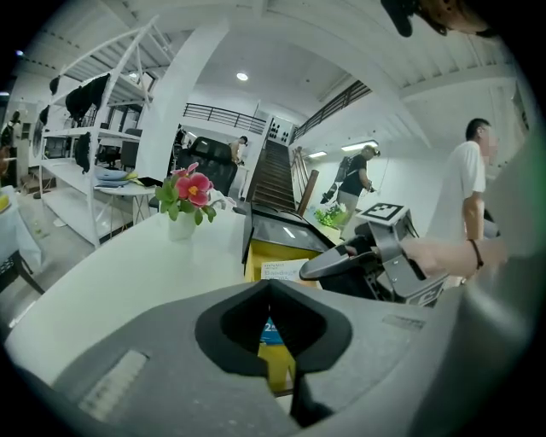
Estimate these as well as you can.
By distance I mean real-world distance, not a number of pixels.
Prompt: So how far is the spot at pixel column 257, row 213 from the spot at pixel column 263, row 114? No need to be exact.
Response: 825 cm.

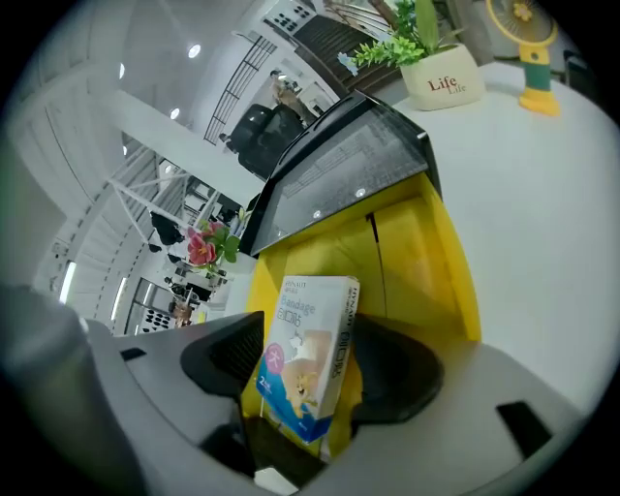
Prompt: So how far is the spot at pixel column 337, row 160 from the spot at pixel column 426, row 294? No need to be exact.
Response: 13 cm.

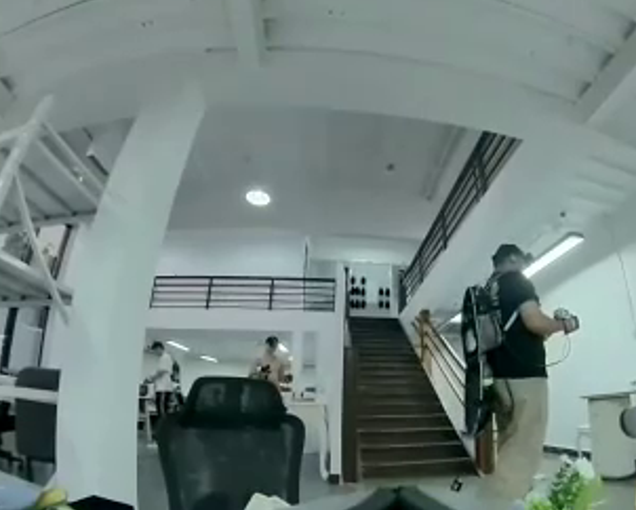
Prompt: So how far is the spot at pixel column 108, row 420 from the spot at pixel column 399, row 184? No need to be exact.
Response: 681 cm.

